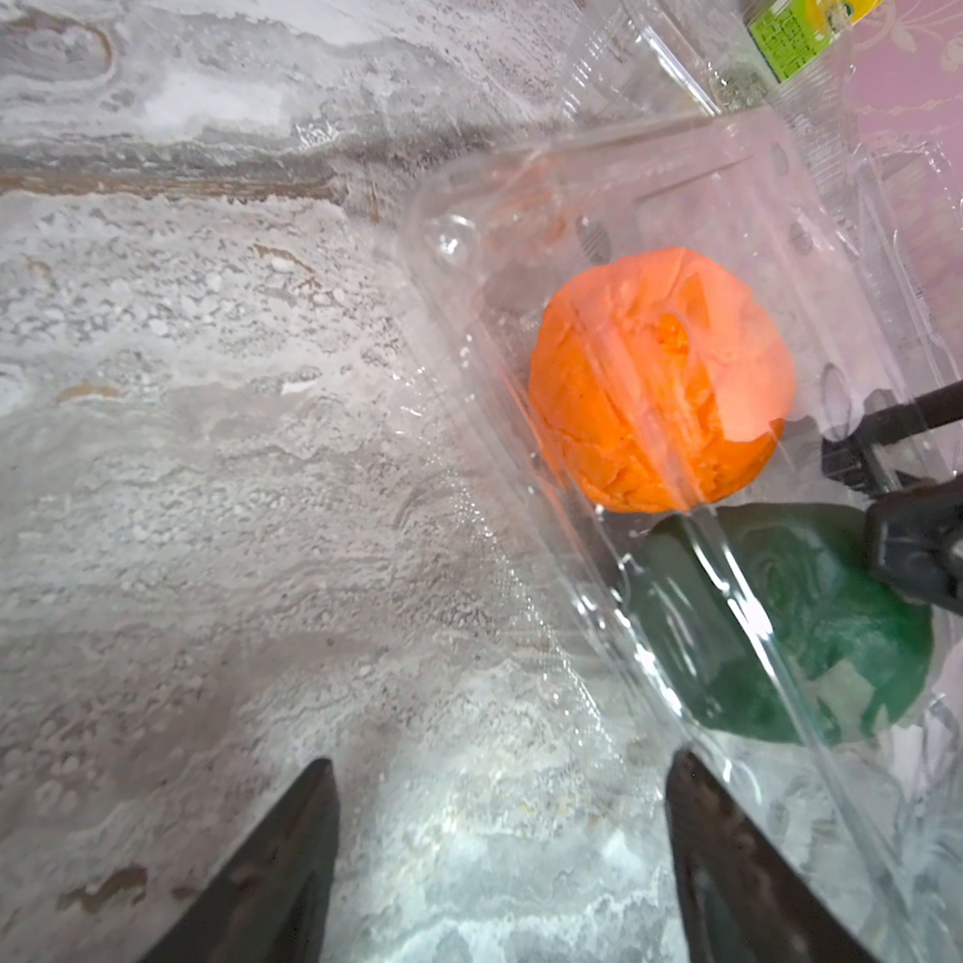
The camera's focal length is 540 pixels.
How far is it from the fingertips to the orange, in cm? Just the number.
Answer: 8.7
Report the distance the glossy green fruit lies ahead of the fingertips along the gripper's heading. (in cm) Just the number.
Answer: 3.1
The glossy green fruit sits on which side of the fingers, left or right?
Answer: right
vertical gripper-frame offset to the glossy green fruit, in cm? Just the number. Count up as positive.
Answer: +0.2
